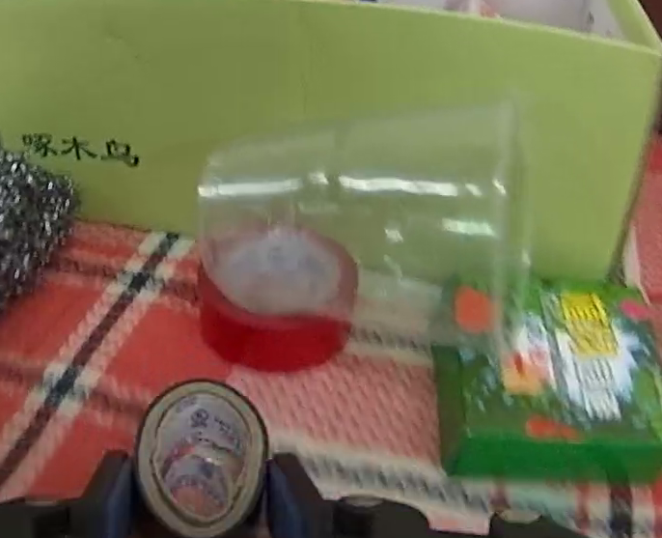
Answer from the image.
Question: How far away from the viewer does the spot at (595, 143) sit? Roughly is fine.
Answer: The range from the camera to the spot at (595, 143) is 0.18 metres.

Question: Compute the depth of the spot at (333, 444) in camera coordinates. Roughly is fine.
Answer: From the lens, the spot at (333, 444) is about 0.18 metres away.

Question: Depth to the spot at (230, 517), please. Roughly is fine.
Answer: In camera coordinates, the spot at (230, 517) has a depth of 0.12 metres.

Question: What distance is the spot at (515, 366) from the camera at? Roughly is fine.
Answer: From the viewpoint of this photo, the spot at (515, 366) is 0.18 metres away.

